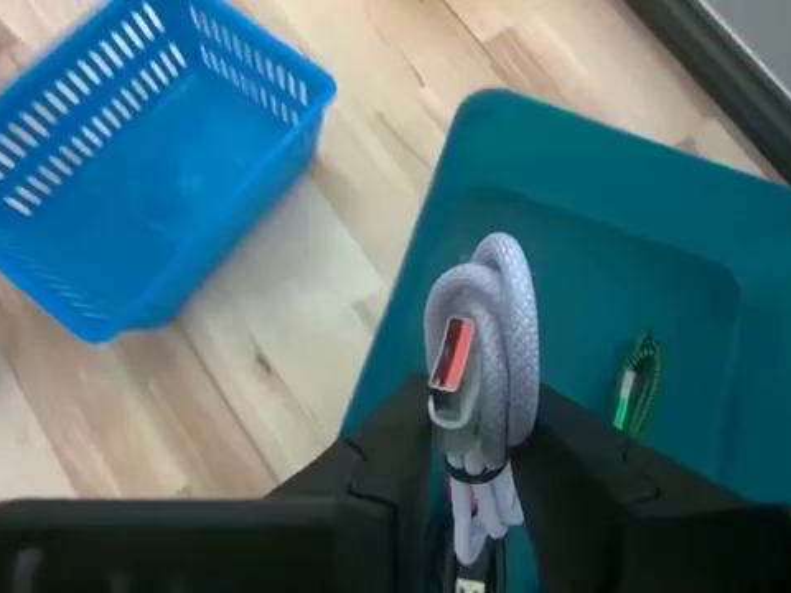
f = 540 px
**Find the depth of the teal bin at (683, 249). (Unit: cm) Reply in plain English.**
As far as I can tell, the teal bin is 29.3 cm from the camera.

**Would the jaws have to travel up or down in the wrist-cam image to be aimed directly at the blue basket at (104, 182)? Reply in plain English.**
To point straight at the blue basket at (104, 182), the robot's hand shifts in its camera picture up.

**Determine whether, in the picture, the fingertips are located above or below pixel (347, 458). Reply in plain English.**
In the picture, the fingertips are above pixel (347, 458).

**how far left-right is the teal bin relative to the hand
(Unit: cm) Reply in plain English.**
Laterally, the teal bin lies away from the gripper tips by 13.5 cm right.

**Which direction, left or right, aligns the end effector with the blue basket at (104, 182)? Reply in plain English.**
Measured against the claw, the blue basket at (104, 182) lies left.

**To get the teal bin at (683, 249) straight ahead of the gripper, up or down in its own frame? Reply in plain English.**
In the tool frame, pointing straight at the teal bin at (683, 249) requires the gripper to move down.

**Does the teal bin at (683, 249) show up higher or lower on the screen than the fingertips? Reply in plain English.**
In the picture, the teal bin at (683, 249) appears higher than the fingertips.

